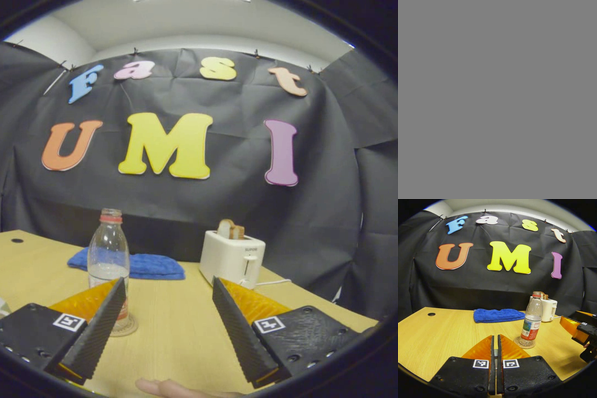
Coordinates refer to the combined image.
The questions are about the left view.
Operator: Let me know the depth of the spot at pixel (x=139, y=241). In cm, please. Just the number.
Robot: 62.3
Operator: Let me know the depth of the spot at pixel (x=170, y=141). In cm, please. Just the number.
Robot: 64.9
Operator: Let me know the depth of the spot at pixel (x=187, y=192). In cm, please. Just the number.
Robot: 63.0
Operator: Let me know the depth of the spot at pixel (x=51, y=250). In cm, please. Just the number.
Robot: 45.6
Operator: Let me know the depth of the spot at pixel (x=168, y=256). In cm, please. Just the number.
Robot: 64.1
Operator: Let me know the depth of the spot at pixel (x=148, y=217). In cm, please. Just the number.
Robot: 61.9
